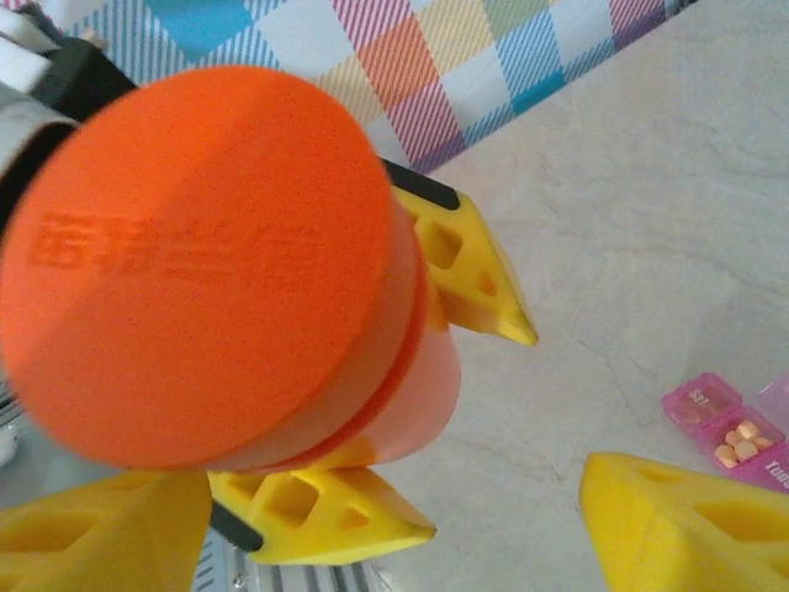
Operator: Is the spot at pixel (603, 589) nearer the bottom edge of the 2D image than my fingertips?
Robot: Yes.
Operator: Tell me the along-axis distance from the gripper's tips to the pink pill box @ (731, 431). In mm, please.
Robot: Roughly 158mm.
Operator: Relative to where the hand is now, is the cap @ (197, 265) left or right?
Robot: Left.
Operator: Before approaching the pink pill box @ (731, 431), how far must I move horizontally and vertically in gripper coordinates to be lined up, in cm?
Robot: Right: 20.5cm and down: 12.8cm.
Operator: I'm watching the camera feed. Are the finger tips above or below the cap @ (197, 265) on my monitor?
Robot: Below.
